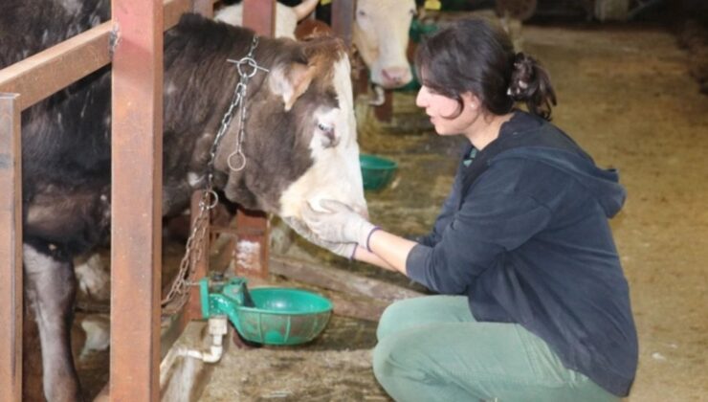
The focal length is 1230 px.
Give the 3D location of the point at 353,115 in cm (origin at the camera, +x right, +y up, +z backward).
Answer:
(0, 30, -432)

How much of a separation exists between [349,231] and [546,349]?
0.71 m

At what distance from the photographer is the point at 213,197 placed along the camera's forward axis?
5.10 meters

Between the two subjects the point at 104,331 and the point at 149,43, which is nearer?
the point at 149,43

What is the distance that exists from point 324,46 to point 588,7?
17.9 meters

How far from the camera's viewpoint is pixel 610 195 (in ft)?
11.6

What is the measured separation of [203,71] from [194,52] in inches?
2.8

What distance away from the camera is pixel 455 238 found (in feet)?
11.5

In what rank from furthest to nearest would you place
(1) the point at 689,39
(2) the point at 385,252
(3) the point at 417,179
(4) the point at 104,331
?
(1) the point at 689,39
(3) the point at 417,179
(4) the point at 104,331
(2) the point at 385,252

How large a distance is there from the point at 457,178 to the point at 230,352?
1.72m

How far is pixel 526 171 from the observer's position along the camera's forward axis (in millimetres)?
3402

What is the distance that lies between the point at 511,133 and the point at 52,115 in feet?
5.03

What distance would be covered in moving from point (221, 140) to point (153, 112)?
4.05 ft

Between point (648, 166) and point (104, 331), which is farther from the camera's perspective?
point (648, 166)

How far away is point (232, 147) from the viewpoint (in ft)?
14.0

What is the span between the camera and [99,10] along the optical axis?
4.09m

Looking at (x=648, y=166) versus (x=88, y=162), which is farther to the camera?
(x=648, y=166)

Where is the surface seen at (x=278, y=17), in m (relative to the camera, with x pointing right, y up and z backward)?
(-0.39, 0.95, -6.38)

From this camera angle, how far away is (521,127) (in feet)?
11.7

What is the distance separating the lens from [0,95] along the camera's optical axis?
2.29 m

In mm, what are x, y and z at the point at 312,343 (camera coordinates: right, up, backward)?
(-186, -636, -5523)

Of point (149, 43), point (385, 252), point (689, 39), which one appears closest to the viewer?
point (149, 43)

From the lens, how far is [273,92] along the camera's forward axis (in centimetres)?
418
